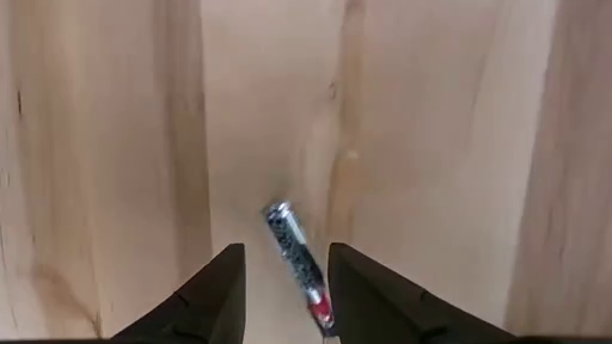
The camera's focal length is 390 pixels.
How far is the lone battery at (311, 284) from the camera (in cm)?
12.4
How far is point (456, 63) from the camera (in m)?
0.10
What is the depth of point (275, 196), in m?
0.11
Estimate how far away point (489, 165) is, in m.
0.10
